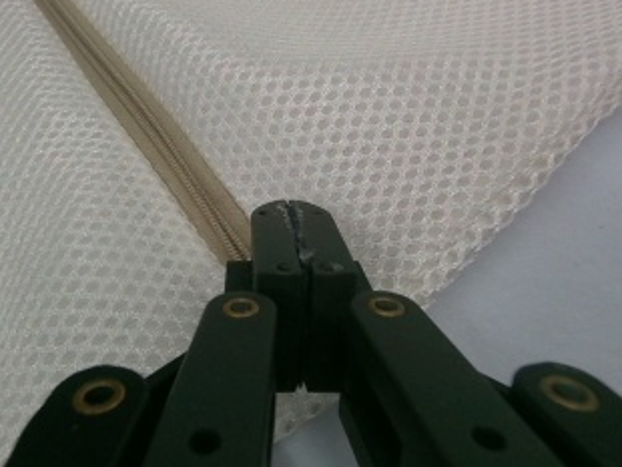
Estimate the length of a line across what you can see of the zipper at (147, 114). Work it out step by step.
True size ~ 1.2 cm
Opposite edges: (127, 129), (161, 105)
Size in pixels = sqrt((161 - 127)**2 + (129 - 105)**2) = 42 px
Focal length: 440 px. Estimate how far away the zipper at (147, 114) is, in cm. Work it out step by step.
Distance = focal length * true size / size in pixels = 440 * 1.2 / 42 = 12.6 cm
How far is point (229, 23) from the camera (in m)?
0.141
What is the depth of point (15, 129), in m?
0.120
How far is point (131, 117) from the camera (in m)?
0.118
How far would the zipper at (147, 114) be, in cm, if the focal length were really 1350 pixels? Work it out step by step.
Distance = focal length * true size / size in pixels = 1350 * 1.2 / 42 = 38.6 cm
